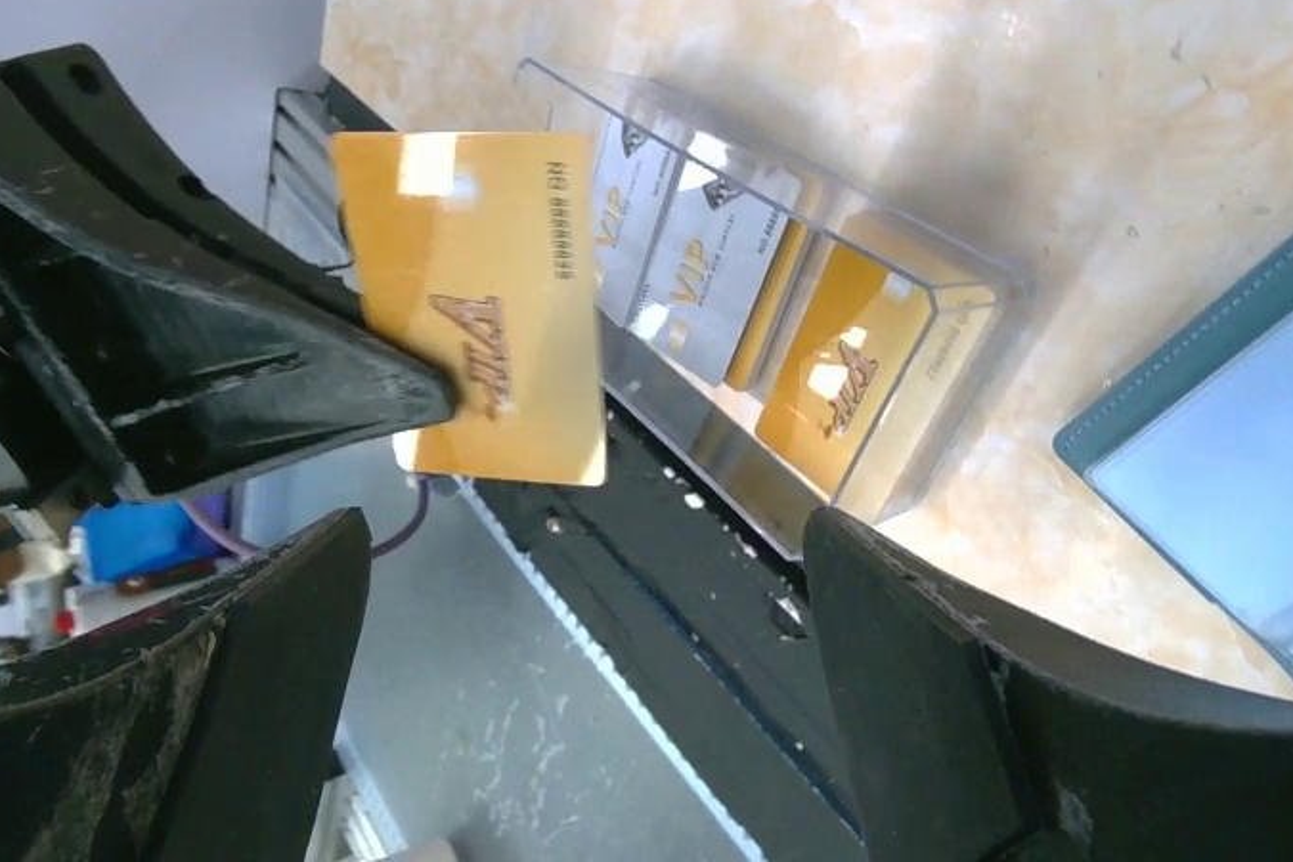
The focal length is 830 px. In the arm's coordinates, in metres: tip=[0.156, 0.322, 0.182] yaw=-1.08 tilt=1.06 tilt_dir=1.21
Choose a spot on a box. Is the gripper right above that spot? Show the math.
Box: pixel (945, 308)
Where the gripper would land: (1006, 423)
Error right in the picture ≈ -0.008 m
Error up in the picture ≈ 0.036 m
Picture right, in the arm's axes = (cos(yaw), sin(yaw)) = (cos(-1.08), sin(-1.08)) = (0.471, -0.882)
Picture up, in the arm's axes = (-sin(yaw), cos(yaw)) = (0.882, 0.471)
Move = error right · picture right + error up · picture up = -0.008 · (0.471, -0.882) + 0.036 · (0.882, 0.471) = (0.028, 0.024) m
Goal = tip + move = (0.156, 0.322) + (0.028, 0.024) = (0.184, 0.346) m
Distance to move = √(0.028² + 0.024²) = 0.037 m
Lined up (within 0.02 m)? 0.037 ≥ 0.02, so no
